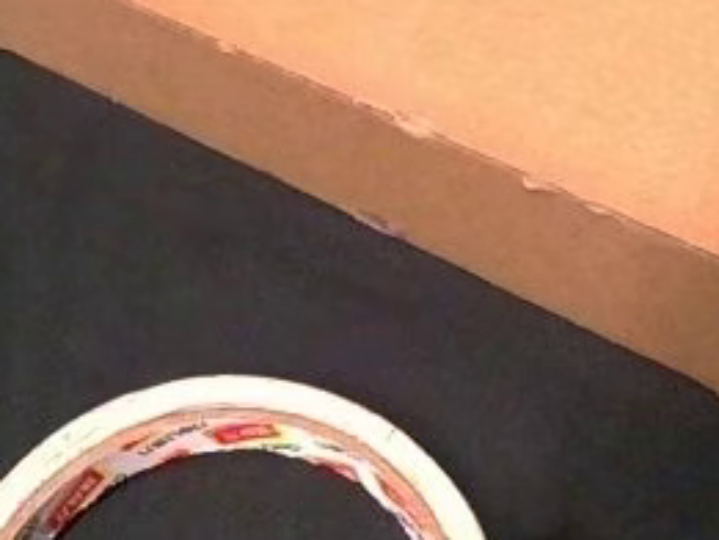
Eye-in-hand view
closer one (the surface at (690,279), the surface at (188,117)) = surface at (690,279)
the surface at (6,150) distance from the surface at (544,4) (metres) = 0.13
measured depth of the surface at (106,285) (metres) = 0.23
lens-to-surface at (271,398) distance (metres) = 0.19
